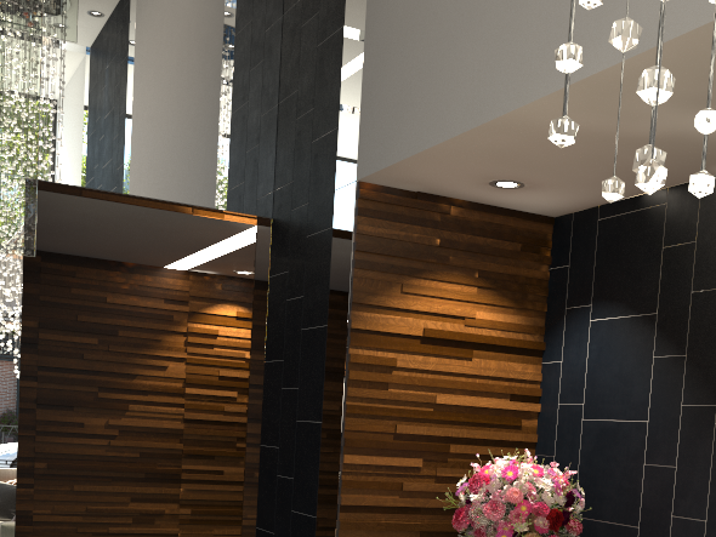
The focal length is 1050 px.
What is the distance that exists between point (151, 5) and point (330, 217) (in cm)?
185

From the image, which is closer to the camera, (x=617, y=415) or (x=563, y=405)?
(x=617, y=415)

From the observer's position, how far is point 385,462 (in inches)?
231

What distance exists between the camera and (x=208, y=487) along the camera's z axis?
9.79m

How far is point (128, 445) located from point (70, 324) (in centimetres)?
116

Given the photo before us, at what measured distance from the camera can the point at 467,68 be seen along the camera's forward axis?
196 inches

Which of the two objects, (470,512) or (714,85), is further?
(470,512)

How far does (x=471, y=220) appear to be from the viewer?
6.28 meters

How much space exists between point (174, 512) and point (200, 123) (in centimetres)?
406

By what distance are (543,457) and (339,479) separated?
131cm

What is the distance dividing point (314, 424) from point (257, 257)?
165 cm

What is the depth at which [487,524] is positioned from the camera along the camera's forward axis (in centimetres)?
515

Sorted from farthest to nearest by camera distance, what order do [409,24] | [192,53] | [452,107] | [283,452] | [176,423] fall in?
[176,423]
[192,53]
[283,452]
[409,24]
[452,107]

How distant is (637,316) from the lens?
18.4 feet

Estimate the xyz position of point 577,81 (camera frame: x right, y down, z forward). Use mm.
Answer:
(826, -681, 4170)

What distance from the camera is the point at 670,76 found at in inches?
54.8

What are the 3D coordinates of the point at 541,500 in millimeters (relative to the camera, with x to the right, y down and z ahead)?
(960, 1186, 5346)

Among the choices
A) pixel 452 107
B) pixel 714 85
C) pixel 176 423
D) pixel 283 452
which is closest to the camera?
pixel 714 85

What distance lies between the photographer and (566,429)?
238 inches

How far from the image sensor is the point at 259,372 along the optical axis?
720 cm

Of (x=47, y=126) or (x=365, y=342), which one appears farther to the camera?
(x=47, y=126)

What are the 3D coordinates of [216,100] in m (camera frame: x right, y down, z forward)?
(-0.88, -1.02, 7.19)

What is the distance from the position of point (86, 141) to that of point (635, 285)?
3.41 meters
